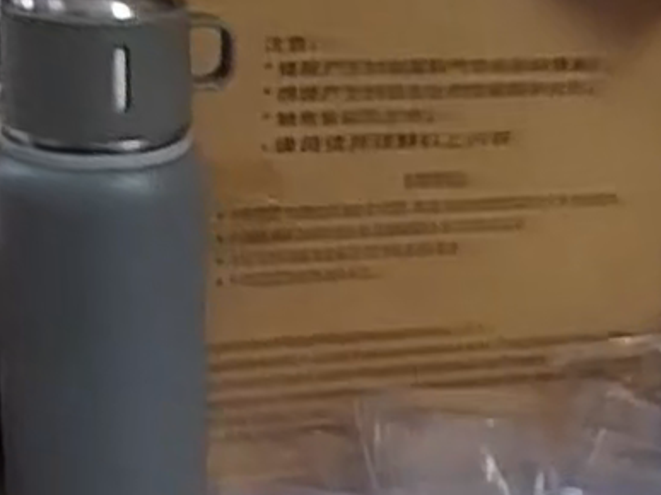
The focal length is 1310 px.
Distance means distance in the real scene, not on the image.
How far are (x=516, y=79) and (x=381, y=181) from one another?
3.15 inches

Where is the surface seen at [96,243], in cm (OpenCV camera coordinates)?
(-8.9, -0.2, 50.9)

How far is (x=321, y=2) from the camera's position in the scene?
22.54 inches

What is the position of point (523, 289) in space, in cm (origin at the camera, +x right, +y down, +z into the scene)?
(9.8, 2.1, 66.2)

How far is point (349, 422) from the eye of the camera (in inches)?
25.70

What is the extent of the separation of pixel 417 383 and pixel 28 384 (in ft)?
0.665

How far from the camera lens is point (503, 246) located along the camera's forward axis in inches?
25.63

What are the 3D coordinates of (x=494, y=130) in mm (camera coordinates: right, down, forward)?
(78, -56, 626)

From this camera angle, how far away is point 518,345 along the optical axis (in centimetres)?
67.3

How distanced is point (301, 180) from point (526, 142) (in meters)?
0.112

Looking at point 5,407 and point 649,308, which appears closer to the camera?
point 5,407

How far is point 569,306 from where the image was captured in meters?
0.668

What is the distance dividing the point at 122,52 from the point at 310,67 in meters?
0.143

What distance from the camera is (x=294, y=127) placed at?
1.966 feet

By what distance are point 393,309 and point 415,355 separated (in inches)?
1.18

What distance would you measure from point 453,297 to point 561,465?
104mm

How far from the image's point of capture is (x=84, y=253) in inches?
20.21

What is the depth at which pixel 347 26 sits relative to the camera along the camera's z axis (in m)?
0.582

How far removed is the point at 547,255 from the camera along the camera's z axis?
25.81 inches

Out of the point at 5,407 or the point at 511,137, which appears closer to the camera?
the point at 5,407
